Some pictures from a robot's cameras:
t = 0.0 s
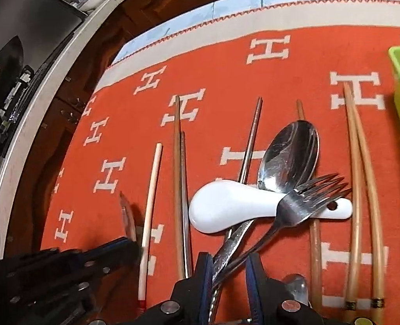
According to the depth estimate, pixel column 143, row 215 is 21.9 cm from the camera.
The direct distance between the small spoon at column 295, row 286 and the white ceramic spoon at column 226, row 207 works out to 6.7 cm.
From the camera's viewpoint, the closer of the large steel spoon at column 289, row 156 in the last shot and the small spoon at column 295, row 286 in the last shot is the small spoon.
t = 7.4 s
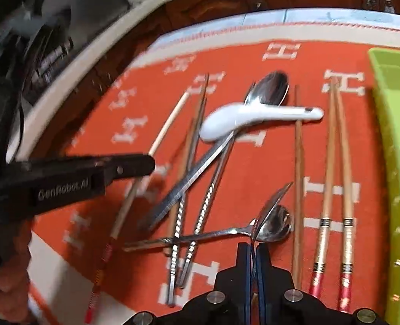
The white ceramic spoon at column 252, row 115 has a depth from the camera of 19.8 cm.
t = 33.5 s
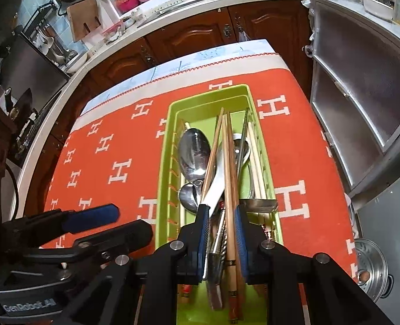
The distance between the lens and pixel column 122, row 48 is 64.6 cm.
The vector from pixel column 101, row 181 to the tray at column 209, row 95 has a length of 24.6 cm.
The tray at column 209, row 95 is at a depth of 24.6 cm.
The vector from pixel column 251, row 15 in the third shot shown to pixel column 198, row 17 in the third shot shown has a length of 21.7 cm.
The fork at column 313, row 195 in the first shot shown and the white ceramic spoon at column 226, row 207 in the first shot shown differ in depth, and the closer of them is the fork.
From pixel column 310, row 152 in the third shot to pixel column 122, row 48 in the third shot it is 84.6 cm.
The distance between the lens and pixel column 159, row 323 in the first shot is 6.4 cm.
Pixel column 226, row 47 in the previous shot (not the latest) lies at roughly 34.7 cm from the camera.
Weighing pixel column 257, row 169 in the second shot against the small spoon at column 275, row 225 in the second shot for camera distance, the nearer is the small spoon at column 275, row 225 in the second shot.
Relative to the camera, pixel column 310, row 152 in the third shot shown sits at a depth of 19.3 cm.
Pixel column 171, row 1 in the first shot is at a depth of 63.2 cm.
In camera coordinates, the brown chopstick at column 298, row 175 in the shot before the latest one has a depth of 16.1 cm.
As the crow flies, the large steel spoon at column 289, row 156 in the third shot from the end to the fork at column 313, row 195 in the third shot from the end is 3.0 cm.
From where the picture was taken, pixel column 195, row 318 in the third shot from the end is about 6.8 cm away.
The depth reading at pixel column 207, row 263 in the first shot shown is 10.3 cm.
